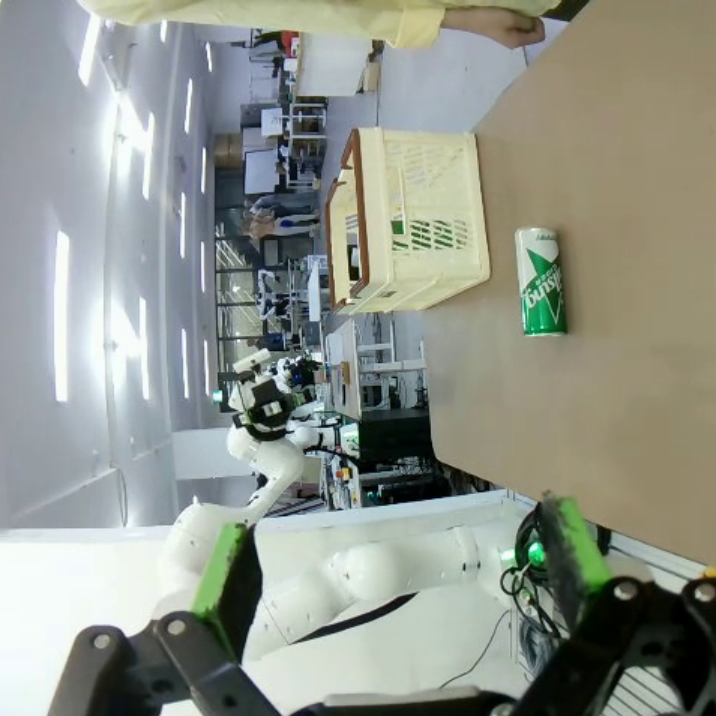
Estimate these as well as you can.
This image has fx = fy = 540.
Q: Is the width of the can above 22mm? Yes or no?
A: Yes.
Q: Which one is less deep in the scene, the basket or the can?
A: can
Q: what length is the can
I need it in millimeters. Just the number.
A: 126
